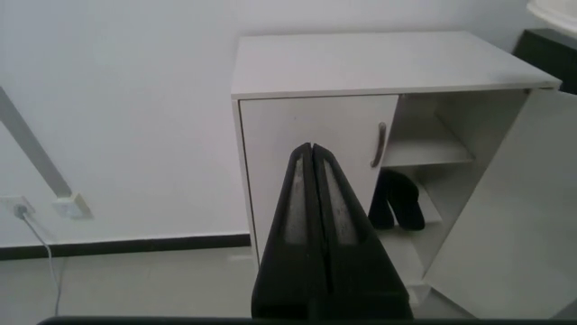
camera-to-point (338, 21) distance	646 millimetres.
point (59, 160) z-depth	820 millimetres.
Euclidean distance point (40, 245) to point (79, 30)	831 millimetres.
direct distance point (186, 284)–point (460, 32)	1085 millimetres.
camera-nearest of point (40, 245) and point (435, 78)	Point (435, 78).
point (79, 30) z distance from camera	617 millimetres.
